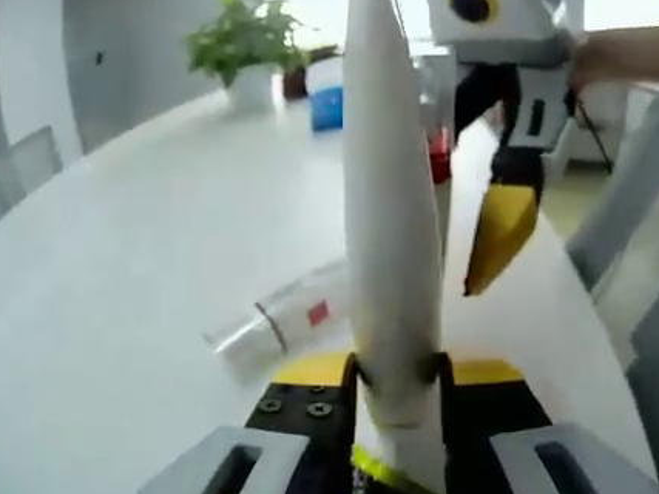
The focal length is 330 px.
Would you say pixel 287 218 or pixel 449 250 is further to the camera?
pixel 287 218

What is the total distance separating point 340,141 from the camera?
525mm

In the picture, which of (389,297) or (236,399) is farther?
(236,399)

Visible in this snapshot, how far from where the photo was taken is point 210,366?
19.7 centimetres

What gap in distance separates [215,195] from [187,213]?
5.0cm

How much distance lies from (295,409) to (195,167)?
1.693 feet

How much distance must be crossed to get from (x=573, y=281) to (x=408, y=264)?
0.210m

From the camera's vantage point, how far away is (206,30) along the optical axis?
0.744m

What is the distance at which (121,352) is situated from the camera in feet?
0.684

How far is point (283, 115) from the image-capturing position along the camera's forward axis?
0.751 metres

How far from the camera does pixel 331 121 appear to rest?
568 mm

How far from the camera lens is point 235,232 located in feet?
1.072

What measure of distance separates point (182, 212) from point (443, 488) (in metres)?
0.384

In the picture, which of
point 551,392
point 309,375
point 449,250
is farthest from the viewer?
point 449,250

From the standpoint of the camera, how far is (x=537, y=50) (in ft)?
0.395

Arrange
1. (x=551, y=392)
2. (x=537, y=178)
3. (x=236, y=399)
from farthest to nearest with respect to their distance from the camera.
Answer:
(x=236, y=399)
(x=551, y=392)
(x=537, y=178)

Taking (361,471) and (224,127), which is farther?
(224,127)

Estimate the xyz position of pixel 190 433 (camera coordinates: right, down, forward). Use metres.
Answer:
(-0.085, 0.108, 0.157)

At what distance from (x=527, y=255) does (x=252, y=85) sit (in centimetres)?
79.5

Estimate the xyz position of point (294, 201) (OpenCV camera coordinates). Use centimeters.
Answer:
(-4.0, -5.0, 36.7)

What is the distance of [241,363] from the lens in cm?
18.9

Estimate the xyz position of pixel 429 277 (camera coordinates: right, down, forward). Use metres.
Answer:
(0.026, 0.008, 0.083)

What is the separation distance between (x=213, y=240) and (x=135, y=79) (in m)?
2.687
